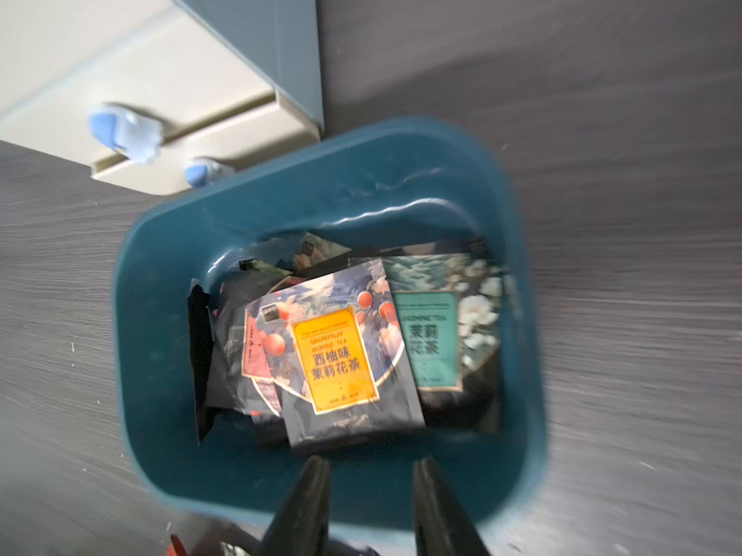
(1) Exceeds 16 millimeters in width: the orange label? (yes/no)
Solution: Yes
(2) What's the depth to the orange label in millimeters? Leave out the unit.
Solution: 172
